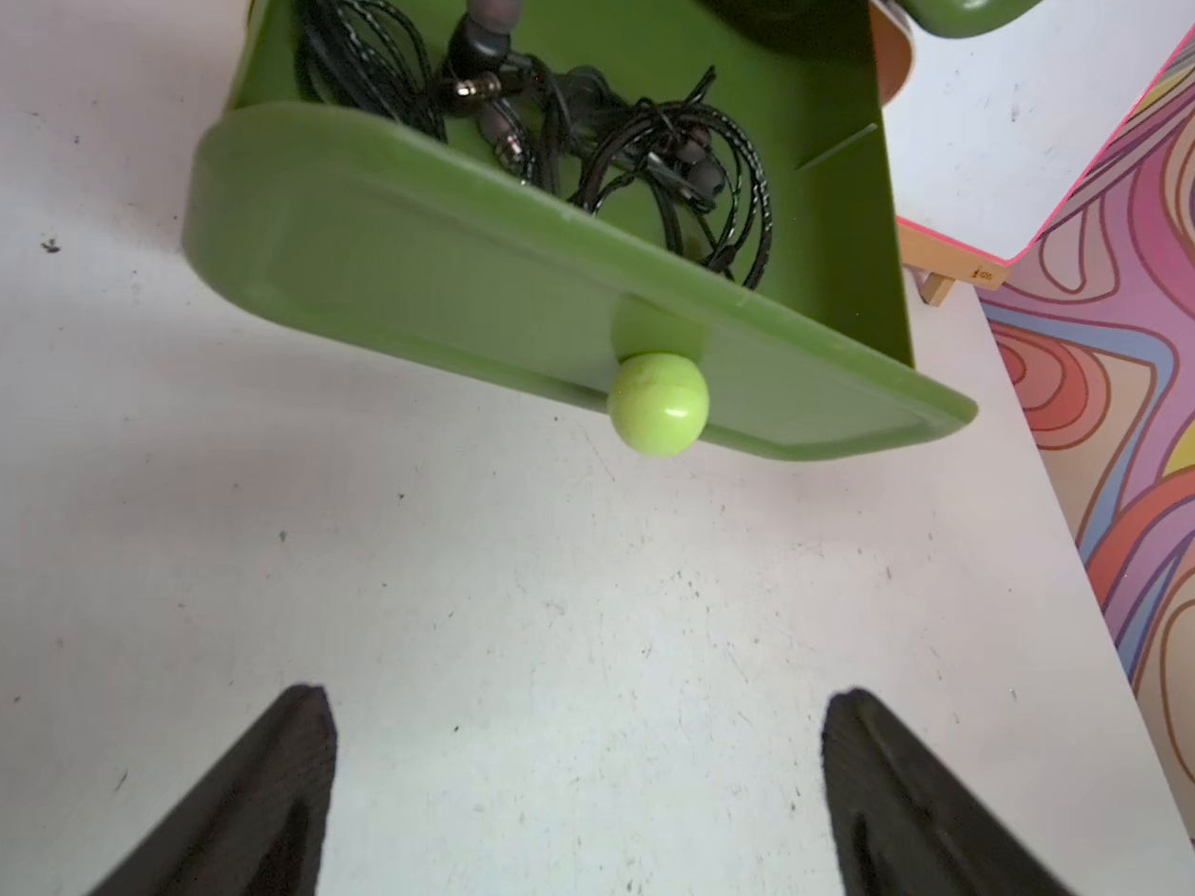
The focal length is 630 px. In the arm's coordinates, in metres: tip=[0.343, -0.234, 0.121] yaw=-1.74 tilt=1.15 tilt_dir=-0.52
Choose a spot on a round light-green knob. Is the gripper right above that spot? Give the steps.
Round light-green knob: pixel (657, 405)
Going straight down, the gripper lands at: (348, 753)
Error right in the picture ≈ 0.020 m
Error up in the picture ≈ 0.059 m
Picture right, in the arm's axes = (cos(yaw), sin(yaw)) = (cos(-1.74), sin(-1.74)) = (-0.168, -0.986)
Picture up, in the arm's axes = (-sin(yaw), cos(yaw)) = (0.986, -0.168)
Move = error right × picture right + error up × picture up = 0.020 × (-0.168, -0.986) + 0.059 × (0.986, -0.168) = (0.055, -0.030) m
New position = tip + move = (0.343, -0.234) + (0.055, -0.030) = (0.398, -0.264) m
Length of the move = √(0.055² + (-0.030)²) = 0.063 m
Lined up (within 0.02 m)? 0.063 ≥ 0.02, so no
